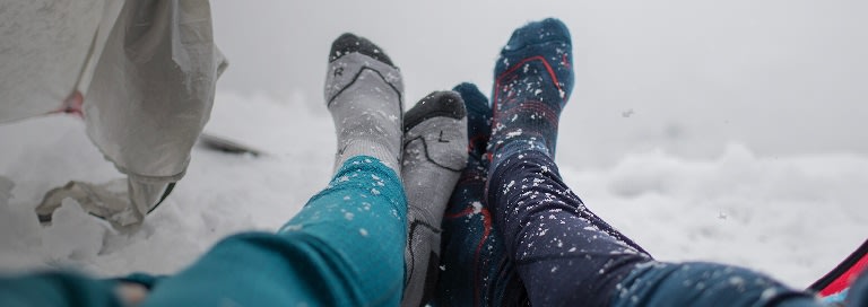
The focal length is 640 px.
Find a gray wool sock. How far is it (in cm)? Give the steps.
Position in the image: (364, 102)
Endpoints: (350, 34), (399, 175)
Apparent size = √((399 − 350)² + (175 − 34)²) = 149 px
Actual size ≈ 19.4 cm
Distance from the camera = focal length × actual size ÷ apparent size = 640 × 19.4 ÷ 149 = 83.3 cm
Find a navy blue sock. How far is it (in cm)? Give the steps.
Position in the image: (531, 89)
Endpoints: (495, 164), (549, 18)
Apparent size = √((549 − 495)² + (164 − 18)²) = 156 px
Actual size ≈ 21.6 cm
Distance from the camera = focal length × actual size ÷ apparent size = 640 × 21.6 ÷ 156 = 88.6 cm
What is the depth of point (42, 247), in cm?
62.6
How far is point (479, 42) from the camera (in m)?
1.202
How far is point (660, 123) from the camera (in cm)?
110.0
